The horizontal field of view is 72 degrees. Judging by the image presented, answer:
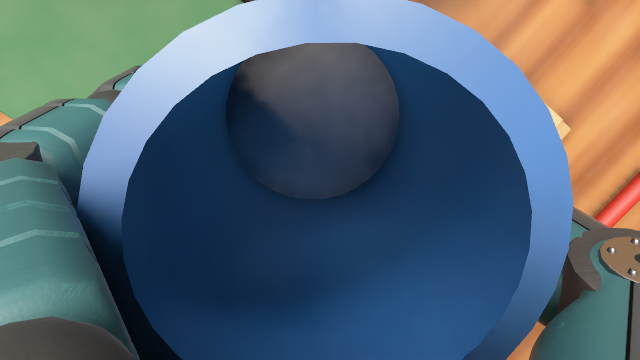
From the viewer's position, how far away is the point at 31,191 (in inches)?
2.94

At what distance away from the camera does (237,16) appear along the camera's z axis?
70mm

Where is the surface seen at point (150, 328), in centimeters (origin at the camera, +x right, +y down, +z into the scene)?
(-3.5, 3.1, 9.0)

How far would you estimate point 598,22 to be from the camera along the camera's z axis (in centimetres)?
34.6

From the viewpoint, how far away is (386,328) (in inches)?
4.71

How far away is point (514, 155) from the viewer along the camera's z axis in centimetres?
8.2

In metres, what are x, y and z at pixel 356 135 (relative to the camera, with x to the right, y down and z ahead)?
(0.017, -0.021, 0.205)

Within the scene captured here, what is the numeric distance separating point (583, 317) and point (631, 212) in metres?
0.379

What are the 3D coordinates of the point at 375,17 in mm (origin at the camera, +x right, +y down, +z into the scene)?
(9, -26, 71)

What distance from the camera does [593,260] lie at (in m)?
0.107

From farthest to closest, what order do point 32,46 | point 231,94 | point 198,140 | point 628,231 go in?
1. point 32,46
2. point 231,94
3. point 198,140
4. point 628,231

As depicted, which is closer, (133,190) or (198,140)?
(133,190)

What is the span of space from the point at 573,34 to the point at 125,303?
381mm

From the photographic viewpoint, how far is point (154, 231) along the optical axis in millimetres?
102

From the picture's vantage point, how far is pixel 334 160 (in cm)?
20.9

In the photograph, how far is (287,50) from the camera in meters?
0.190

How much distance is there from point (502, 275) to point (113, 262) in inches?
3.20

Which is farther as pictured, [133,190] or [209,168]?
[209,168]

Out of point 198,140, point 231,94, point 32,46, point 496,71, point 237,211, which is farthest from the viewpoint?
point 32,46

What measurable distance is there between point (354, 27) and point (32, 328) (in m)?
0.061

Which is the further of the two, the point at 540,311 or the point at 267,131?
the point at 267,131

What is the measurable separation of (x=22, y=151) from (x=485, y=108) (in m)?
0.093

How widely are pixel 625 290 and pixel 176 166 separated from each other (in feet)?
0.369
